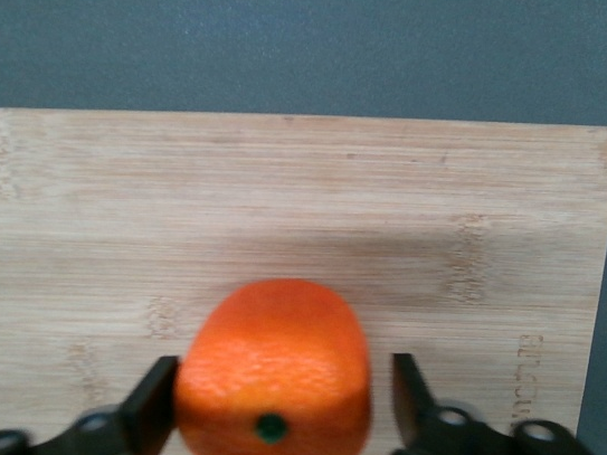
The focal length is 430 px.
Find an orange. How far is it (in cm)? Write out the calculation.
Location: (273, 390)
Edges: (176, 384), (369, 384)
Apparent size = 369 - 176 = 193 px
Real size ≈ 5.8 cm
Depth = focal length × real size / apparent size = 430 × 5.8 / 193 = 12.9 cm
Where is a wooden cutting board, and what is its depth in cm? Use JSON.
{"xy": [106, 226], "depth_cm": 17.0}
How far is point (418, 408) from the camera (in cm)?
11.8
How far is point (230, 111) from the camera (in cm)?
17.4
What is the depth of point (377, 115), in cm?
17.5
